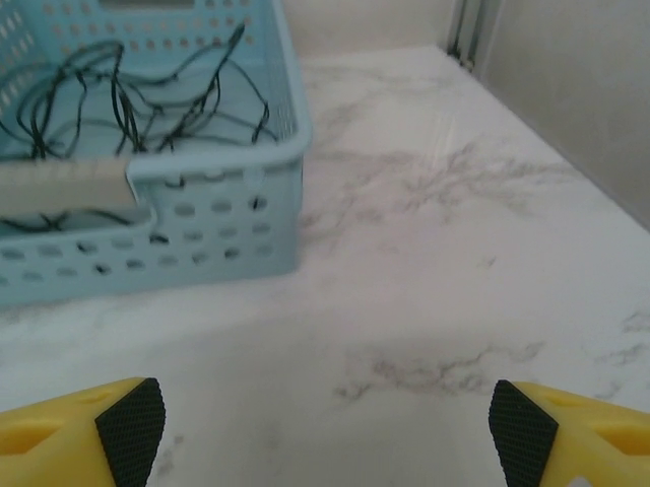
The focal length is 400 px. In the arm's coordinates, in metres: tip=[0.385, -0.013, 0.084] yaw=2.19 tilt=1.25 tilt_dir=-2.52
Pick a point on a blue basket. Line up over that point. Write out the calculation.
Blue basket: at (219, 205)
Spot straight below the gripper: (329, 486)
Error right in the image ≈ -0.043 m
Error up in the image ≈ 0.081 m
Image right, in the arm's axes = (cos(yaw), sin(yaw)) = (cos(2.19), sin(2.19)) = (-0.580, 0.814)
Image up, in the arm's axes = (-sin(yaw), cos(yaw)) = (-0.814, -0.580)
Move = error right × image right + error up × image up = -0.043 × (-0.580, 0.814) + 0.081 × (-0.814, -0.580) = (-0.041, -0.082) m
Target = tip + move = (0.385, -0.013) + (-0.041, -0.082) = (0.344, -0.095) m
Length of the move = √((-0.041)² + (-0.082)²) = 0.092 m
Lined up before the move (within 0.02 m)? 0.092 ≥ 0.02, so no
